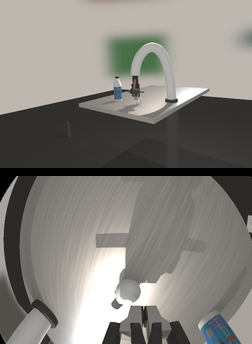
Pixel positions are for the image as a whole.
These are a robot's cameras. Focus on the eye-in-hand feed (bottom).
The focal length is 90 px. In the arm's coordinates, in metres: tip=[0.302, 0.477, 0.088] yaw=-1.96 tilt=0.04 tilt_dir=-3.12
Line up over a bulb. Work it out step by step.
Bulb: pixel (126, 293)
Spot straight below the gripper: (140, 292)
Error right in the picture: about -0.015 m
Error up in the picture: about 0.016 m
Picture right, in the arm's axes = (cos(yaw), sin(yaw)) = (cos(-1.96), sin(-1.96)) = (-0.379, -0.925)
Picture up, in the arm's axes = (-sin(yaw), cos(yaw)) = (0.925, -0.379)
Move = error right * picture right + error up * picture up = -0.015 * (-0.379, -0.925) + 0.016 * (0.925, -0.379) = (0.020, 0.008) m
Goal = tip + move = (0.302, 0.477) + (0.020, 0.008) = (0.322, 0.485) m
Distance to move = sqrt(0.020^2 + 0.008^2) = 0.022 m
Lined up to begin with (within 0.02 m)? 0.022 >= 0.02, so no
